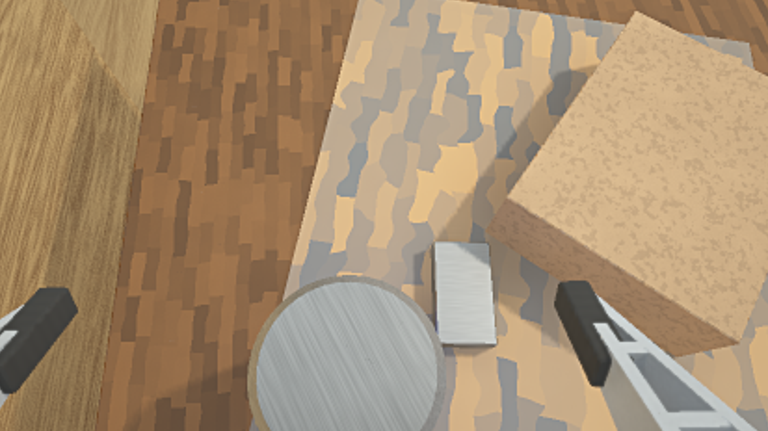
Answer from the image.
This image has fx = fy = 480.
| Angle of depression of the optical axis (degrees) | 67 |
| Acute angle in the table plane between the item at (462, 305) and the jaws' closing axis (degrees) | 88 |
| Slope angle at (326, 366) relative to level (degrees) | 0 |
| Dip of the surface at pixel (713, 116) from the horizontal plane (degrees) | 0 |
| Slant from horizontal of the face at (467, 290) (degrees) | 0 |
